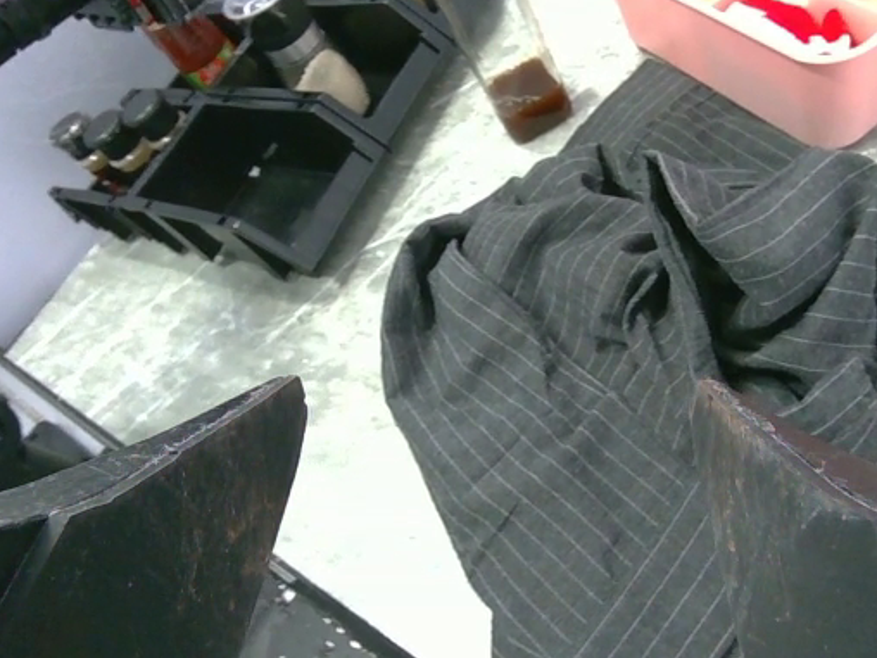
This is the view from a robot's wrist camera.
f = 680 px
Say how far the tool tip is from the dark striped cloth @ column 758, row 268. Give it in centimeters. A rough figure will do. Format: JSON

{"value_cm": 16}

